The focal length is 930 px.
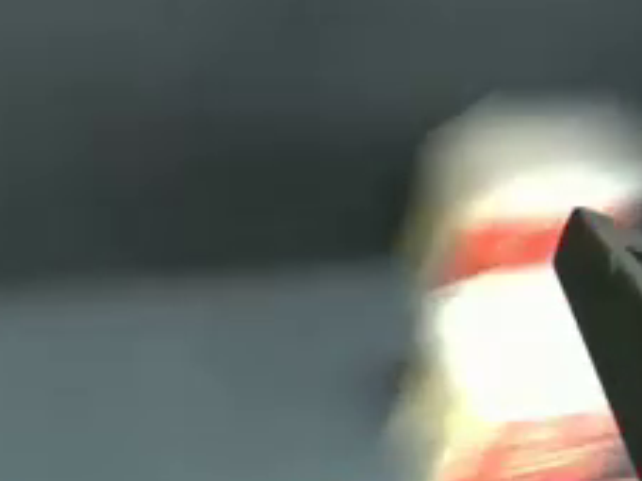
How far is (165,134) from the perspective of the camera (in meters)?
0.53

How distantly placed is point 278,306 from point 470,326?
11.2 cm

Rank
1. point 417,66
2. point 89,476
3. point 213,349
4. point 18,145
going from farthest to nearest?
1. point 417,66
2. point 18,145
3. point 213,349
4. point 89,476

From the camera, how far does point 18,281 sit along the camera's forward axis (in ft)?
1.42

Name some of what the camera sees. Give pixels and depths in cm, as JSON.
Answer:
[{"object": "tub", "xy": [521, 332], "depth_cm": 37.0}]

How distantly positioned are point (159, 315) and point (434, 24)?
0.26 m

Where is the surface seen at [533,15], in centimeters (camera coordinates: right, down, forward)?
(12.4, -13.4, 60.0)

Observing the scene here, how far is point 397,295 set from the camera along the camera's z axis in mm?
474

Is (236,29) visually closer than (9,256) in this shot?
No

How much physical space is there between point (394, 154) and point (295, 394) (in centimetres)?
18.4

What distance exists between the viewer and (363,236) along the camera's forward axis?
49.9cm

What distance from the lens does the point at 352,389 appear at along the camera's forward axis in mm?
427

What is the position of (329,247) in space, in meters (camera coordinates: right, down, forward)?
(0.003, 0.004, 0.489)

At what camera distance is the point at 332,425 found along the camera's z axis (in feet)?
1.34

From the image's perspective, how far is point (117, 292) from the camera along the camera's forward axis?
0.44m

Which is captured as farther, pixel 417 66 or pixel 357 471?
pixel 417 66

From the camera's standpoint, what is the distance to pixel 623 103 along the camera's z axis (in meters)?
0.61

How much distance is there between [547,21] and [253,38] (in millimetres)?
183
